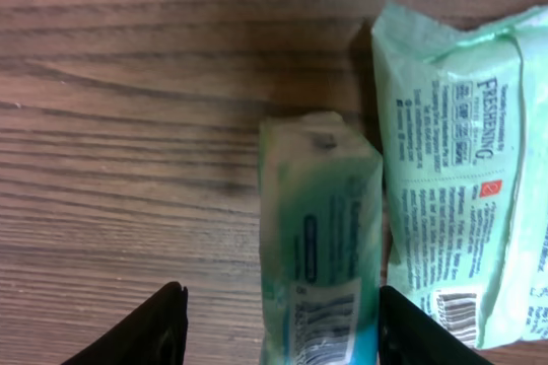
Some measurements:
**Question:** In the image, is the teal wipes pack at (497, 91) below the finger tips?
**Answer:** No.

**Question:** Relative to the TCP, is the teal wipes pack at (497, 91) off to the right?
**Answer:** Yes

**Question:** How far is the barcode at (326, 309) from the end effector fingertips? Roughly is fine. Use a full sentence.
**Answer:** The Euclidean distance from the gripper fingertips to the barcode at (326, 309) is 2 centimetres.

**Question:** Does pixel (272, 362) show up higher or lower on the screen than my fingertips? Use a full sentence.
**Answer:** In the picture, pixel (272, 362) appears lower than the fingertips.

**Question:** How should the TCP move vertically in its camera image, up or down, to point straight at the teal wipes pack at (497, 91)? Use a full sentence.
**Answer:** Aiming the end effector at the teal wipes pack at (497, 91) requires, in the camera image, a move up.

